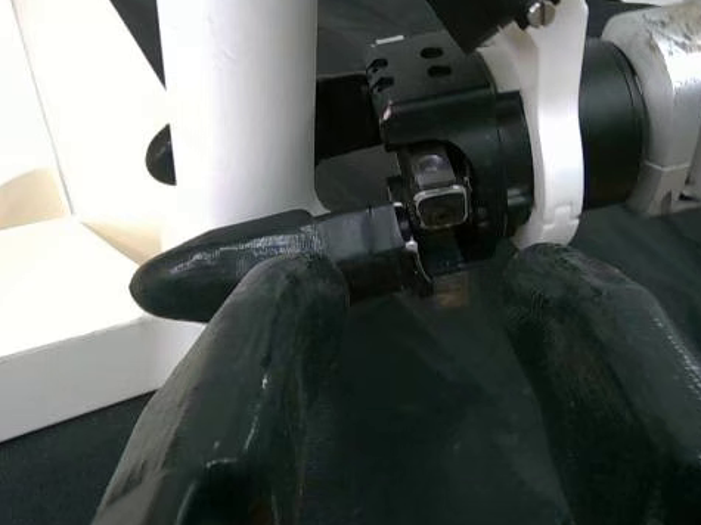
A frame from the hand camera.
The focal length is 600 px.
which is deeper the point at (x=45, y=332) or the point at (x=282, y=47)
The point at (x=45, y=332), I'd say.
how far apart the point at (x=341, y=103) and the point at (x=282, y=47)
Straight line: 35 millimetres.
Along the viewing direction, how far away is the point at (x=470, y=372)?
Roughly 201 millimetres from the viewpoint.
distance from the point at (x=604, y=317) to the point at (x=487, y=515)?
116 millimetres
